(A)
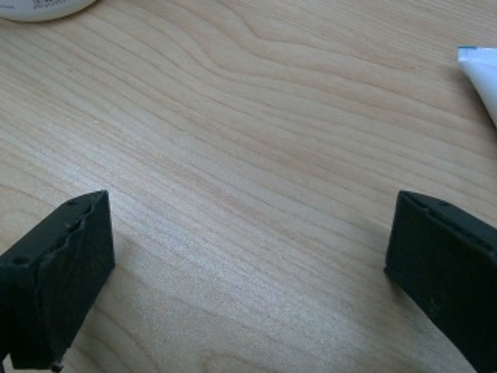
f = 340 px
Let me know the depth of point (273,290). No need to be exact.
98 mm

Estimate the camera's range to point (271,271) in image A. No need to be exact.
100 mm

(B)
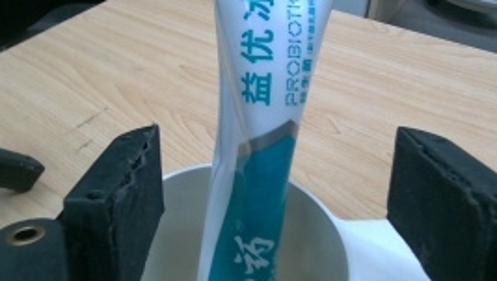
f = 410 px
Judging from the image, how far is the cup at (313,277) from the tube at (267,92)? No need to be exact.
73 mm

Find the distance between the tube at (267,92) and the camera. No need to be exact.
101 mm

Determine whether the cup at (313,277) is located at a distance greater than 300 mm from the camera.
no

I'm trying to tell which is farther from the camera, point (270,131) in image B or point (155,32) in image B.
point (155,32) in image B

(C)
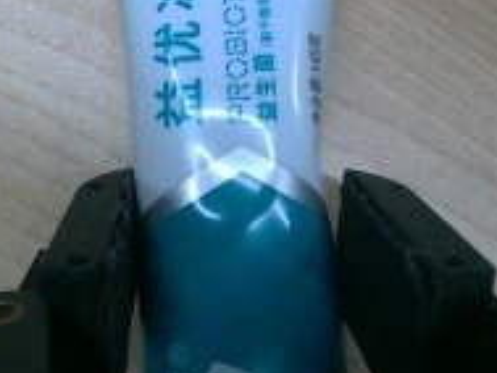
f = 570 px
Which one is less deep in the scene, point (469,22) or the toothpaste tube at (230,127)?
the toothpaste tube at (230,127)

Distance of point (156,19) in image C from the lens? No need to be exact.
95 mm

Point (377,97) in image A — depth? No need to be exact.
136 mm

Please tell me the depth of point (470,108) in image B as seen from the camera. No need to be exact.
325 mm

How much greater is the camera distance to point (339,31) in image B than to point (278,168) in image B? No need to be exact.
307 mm

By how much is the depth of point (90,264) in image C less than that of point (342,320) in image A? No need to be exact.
29 mm

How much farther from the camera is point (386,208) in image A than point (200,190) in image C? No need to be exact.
32 mm

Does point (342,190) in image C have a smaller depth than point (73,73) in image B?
yes

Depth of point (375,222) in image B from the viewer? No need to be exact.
130 mm

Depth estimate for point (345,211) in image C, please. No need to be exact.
91 mm

